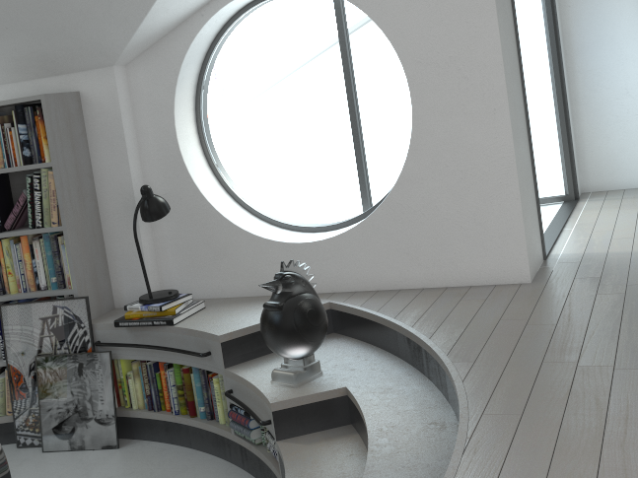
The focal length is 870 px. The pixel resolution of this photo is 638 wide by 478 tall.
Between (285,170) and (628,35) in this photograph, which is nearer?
(628,35)

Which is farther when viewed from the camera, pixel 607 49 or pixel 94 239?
pixel 607 49

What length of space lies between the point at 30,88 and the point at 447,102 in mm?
2588

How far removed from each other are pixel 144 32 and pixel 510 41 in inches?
80.0

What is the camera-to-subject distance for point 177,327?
4763 millimetres

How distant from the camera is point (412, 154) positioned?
470cm

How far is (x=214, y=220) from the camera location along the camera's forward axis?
5227 mm

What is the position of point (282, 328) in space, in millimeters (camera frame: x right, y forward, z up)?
(-166, 3988, -402)

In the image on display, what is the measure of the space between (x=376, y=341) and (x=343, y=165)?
68.6 feet

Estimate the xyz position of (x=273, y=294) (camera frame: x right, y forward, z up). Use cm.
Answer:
(-21, 408, -25)

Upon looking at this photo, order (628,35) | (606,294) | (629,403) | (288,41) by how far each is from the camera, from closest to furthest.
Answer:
(629,403), (606,294), (628,35), (288,41)

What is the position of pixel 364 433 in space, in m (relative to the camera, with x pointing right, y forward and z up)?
(0.19, 3.69, -0.80)

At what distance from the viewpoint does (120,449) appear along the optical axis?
16.5ft

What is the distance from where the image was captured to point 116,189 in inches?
208

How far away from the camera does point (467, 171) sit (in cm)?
462

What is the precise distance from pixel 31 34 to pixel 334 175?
2054cm

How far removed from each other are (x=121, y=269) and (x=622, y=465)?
3579 millimetres

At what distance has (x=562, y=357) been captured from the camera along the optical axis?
3.42 metres

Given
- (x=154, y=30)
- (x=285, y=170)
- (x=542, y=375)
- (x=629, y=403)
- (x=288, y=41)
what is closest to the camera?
(x=629, y=403)

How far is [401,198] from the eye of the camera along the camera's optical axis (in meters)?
4.78

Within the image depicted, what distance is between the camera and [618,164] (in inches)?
284

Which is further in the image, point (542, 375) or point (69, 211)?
point (69, 211)

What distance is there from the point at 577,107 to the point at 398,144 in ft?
114
